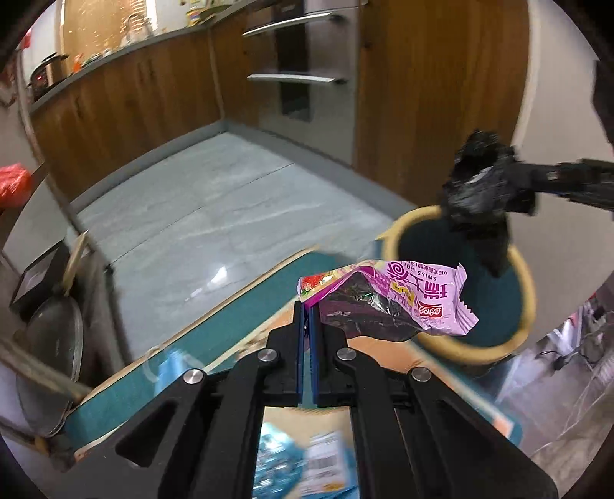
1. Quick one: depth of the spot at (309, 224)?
723 millimeters
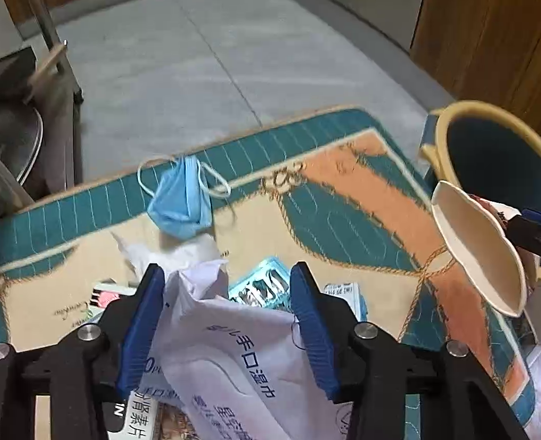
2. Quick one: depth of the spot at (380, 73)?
816 millimeters
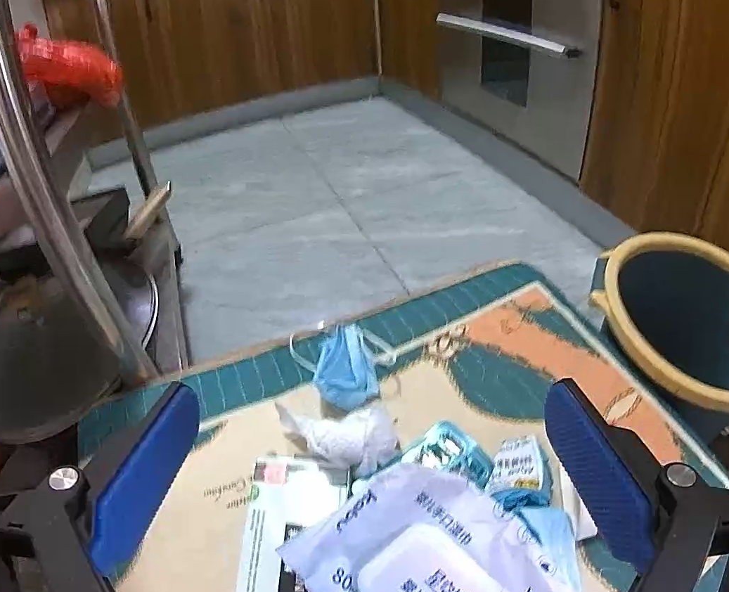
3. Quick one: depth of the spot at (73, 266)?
285 millimeters
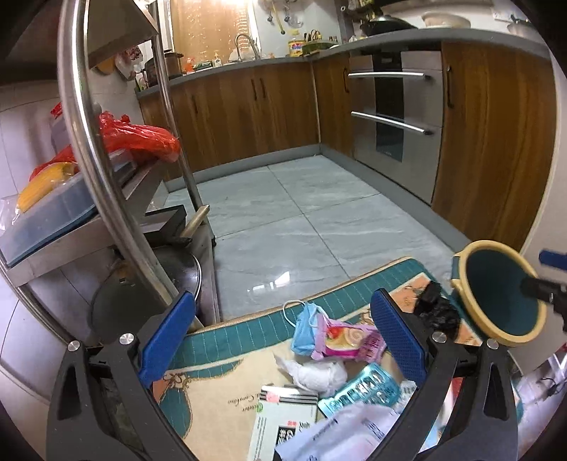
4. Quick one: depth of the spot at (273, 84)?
1236 millimeters
